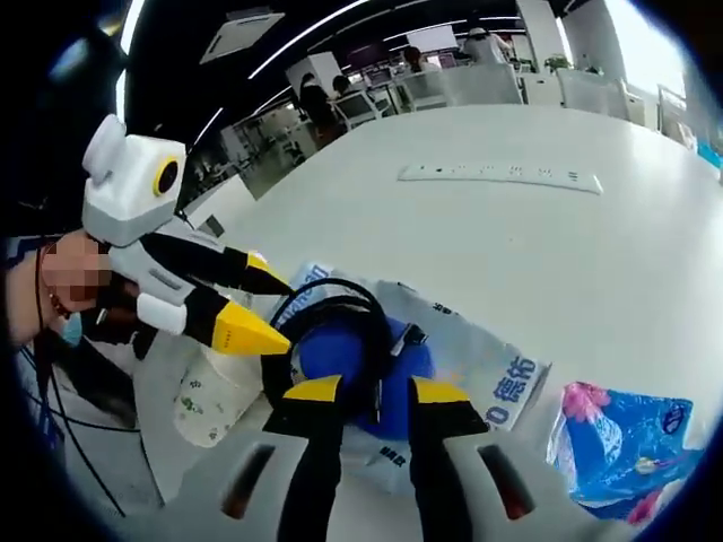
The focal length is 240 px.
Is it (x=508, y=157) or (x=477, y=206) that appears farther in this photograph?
(x=508, y=157)

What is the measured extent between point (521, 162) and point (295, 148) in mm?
4349

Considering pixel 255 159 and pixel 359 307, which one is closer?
pixel 359 307

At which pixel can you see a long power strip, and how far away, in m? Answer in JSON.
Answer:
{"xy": [497, 173], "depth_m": 0.268}

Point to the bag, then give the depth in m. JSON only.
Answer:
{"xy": [497, 373], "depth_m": 0.113}

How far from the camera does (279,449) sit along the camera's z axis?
0.166 ft

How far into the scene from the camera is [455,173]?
0.993 ft

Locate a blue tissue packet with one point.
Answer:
(621, 440)

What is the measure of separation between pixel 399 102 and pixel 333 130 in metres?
1.090

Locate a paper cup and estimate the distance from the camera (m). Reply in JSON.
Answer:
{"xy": [209, 395], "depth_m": 0.124}

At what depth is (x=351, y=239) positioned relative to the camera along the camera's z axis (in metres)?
0.275

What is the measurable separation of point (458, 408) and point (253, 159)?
574.2cm

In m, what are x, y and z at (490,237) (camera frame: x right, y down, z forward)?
(0.109, -0.035, 0.200)

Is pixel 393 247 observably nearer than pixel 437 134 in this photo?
Yes

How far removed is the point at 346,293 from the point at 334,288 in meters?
0.013

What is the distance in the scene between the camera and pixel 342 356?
0.514 ft

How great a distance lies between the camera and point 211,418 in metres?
0.123

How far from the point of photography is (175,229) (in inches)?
5.39

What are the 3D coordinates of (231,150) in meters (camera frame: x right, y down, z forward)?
(-3.199, -2.824, 4.141)

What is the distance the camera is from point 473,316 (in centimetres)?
15.7

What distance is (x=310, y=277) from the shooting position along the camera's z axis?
0.212 meters
